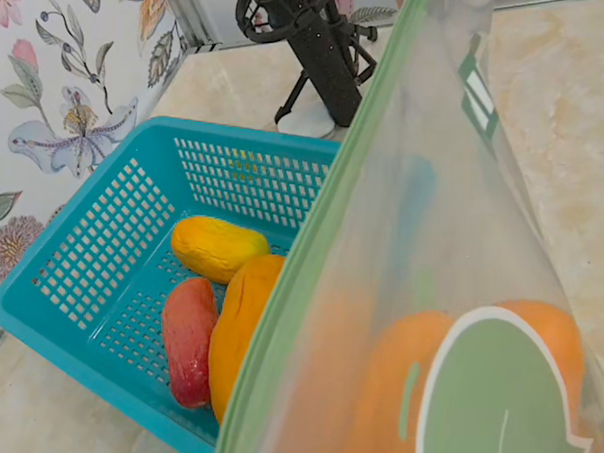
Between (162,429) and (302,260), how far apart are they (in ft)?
0.97

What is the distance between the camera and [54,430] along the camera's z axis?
0.53 metres

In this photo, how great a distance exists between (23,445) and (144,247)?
0.22 metres

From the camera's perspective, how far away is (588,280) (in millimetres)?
475

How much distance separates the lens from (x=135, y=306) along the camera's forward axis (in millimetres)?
597

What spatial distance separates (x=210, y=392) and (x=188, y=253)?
144mm

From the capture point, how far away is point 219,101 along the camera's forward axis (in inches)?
31.70

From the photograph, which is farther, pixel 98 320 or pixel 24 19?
pixel 24 19

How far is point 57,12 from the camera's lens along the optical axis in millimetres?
734

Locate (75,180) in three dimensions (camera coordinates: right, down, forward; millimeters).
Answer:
(-312, -60, 772)

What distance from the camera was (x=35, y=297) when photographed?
0.54 m

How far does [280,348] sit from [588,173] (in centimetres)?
49.8

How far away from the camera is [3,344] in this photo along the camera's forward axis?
2.055ft

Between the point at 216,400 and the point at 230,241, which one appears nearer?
the point at 216,400

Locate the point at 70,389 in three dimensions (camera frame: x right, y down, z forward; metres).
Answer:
(-0.230, 0.150, 0.556)

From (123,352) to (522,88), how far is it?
467 millimetres

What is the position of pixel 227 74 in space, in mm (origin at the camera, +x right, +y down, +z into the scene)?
(-113, -205, 842)

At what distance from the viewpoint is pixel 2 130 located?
663mm

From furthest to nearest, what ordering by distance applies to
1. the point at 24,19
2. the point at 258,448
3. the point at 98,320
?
the point at 24,19, the point at 98,320, the point at 258,448

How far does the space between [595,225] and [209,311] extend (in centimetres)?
31.6

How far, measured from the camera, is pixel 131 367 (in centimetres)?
54.8

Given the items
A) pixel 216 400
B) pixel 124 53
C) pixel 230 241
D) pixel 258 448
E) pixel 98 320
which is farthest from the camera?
pixel 124 53

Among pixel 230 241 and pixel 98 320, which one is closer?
pixel 230 241
